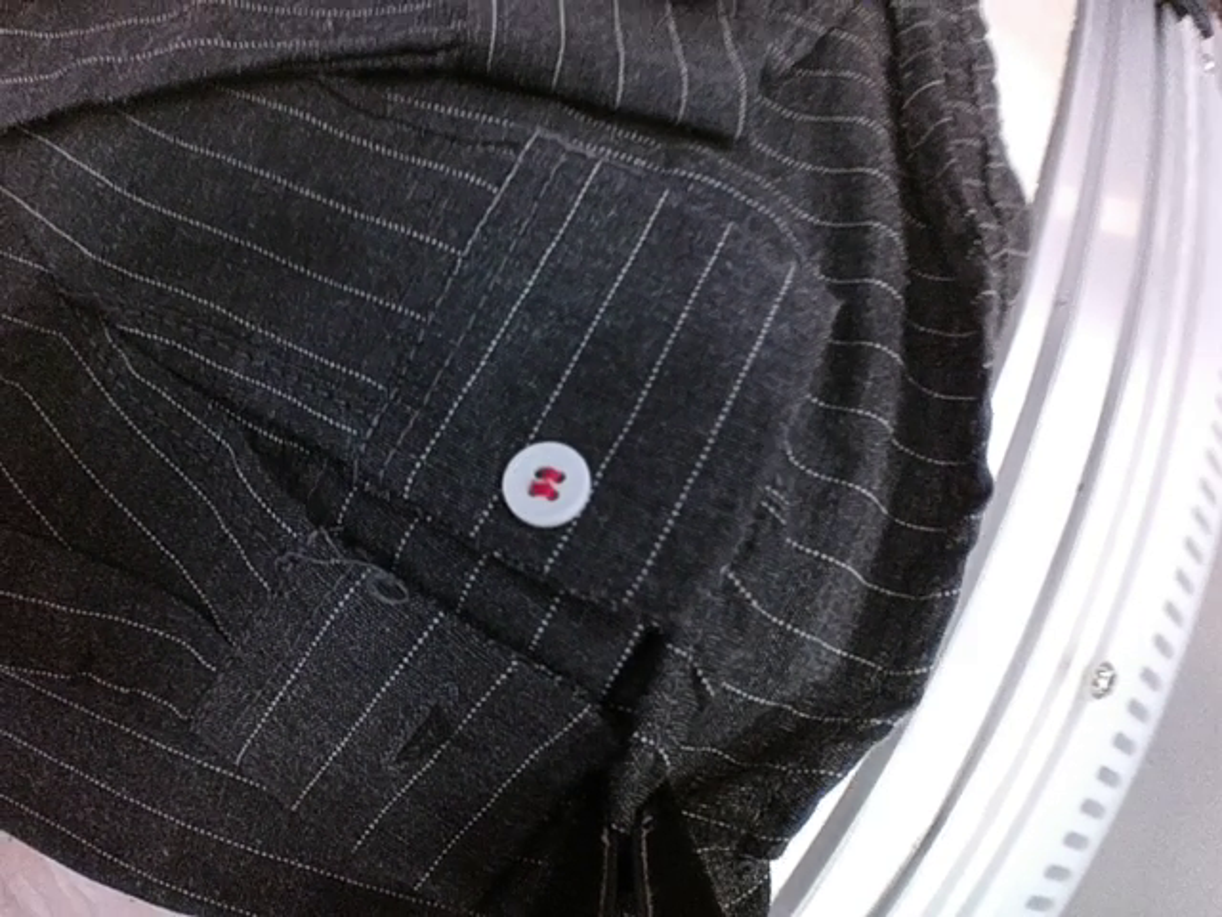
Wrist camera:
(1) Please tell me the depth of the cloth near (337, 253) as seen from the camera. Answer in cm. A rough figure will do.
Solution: 10 cm
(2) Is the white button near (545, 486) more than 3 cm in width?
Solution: no
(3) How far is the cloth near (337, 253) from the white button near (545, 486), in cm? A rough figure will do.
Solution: 5 cm
